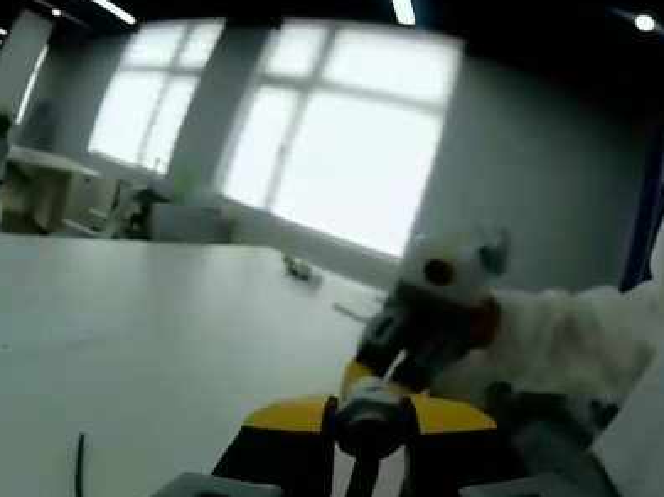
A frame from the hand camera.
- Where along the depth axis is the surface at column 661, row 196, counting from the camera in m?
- 1.52 m.
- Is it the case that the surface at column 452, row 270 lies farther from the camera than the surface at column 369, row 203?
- No.
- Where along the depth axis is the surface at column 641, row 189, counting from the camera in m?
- 1.77 m.
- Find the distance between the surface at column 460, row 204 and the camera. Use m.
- 2.22 m.
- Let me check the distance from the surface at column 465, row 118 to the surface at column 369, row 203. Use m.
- 0.90 m.
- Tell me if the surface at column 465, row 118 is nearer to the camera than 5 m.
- Yes.
